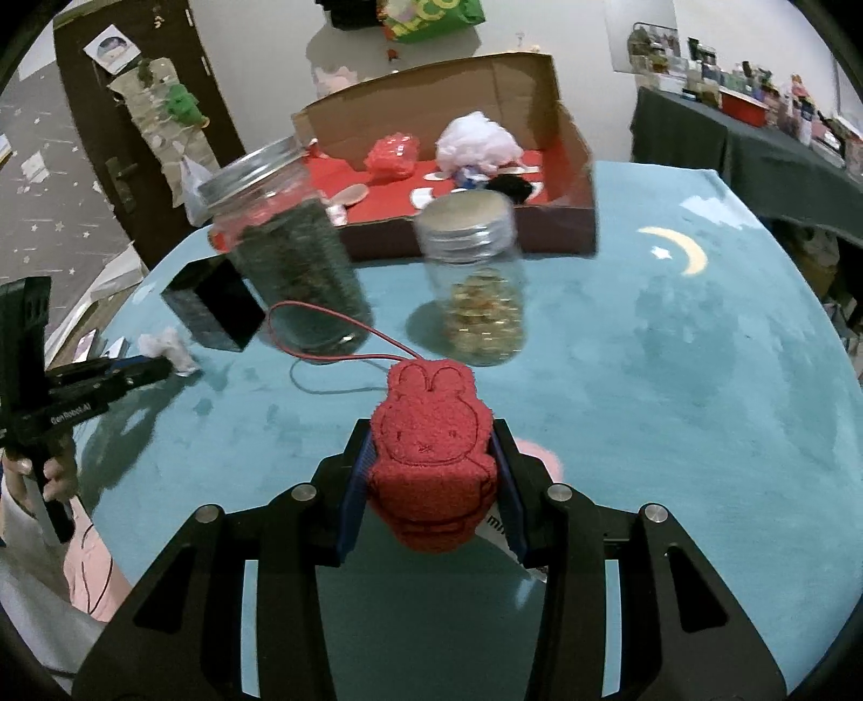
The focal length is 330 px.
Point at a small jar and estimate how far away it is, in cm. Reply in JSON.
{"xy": [465, 232], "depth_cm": 11.3}
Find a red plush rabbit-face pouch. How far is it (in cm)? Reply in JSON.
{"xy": [432, 478], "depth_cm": 9.0}
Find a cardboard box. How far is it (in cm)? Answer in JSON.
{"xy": [516, 91], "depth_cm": 30.3}
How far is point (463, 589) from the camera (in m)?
0.096
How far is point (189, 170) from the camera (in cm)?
94.5
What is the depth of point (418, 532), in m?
0.088
